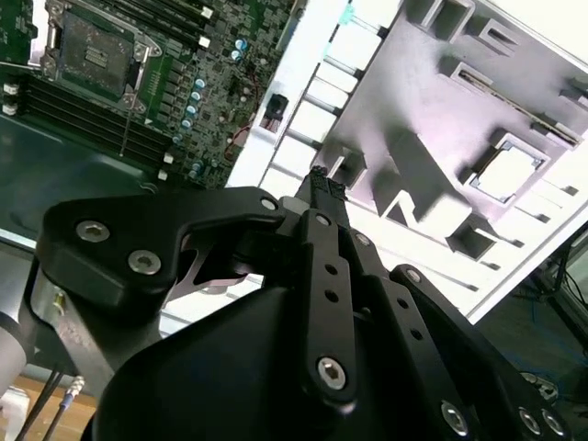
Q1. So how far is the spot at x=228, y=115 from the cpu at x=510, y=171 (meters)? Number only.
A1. 0.282

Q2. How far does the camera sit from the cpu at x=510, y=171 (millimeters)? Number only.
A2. 360

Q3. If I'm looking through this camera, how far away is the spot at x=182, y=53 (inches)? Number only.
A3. 12.4

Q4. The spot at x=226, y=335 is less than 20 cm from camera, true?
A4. Yes.

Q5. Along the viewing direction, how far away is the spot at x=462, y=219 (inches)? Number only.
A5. 9.8

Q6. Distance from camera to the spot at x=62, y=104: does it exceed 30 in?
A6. No.

